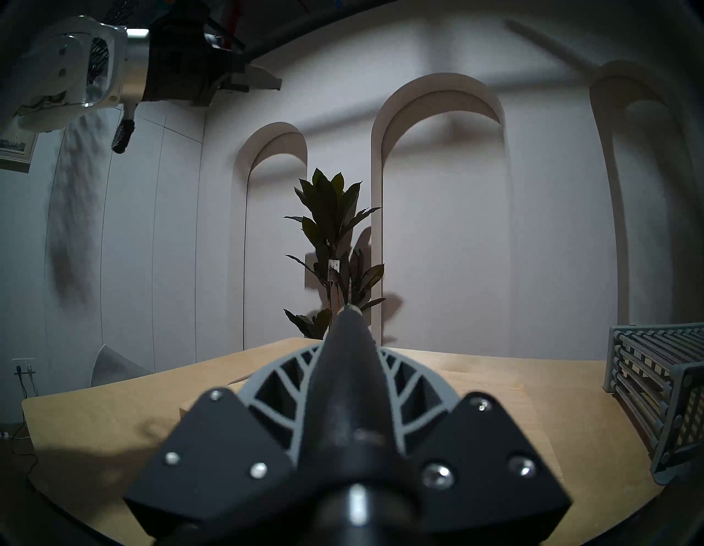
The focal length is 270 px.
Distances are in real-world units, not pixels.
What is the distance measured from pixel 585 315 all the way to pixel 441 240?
2.830 feet

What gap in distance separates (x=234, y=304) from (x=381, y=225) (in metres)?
1.438

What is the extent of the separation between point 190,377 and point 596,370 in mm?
669

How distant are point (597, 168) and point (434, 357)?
1.413m

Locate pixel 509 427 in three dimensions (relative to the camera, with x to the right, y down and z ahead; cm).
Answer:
(3.9, 3.7, 5.8)

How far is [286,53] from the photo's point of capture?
82.15 inches

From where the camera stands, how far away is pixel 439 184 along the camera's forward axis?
1659 mm

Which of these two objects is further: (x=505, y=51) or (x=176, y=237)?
(x=176, y=237)

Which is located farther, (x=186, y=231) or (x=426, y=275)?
(x=186, y=231)

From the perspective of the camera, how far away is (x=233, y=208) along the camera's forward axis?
7.446ft

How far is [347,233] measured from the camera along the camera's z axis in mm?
1683

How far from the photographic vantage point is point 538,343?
1.226m

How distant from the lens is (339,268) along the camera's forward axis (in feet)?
5.224

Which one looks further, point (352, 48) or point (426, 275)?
point (352, 48)

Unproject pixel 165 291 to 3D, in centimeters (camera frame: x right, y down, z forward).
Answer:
(-152.7, 14.8, 210.4)

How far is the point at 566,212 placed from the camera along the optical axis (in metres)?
1.191

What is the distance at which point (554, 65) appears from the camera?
3.905 feet
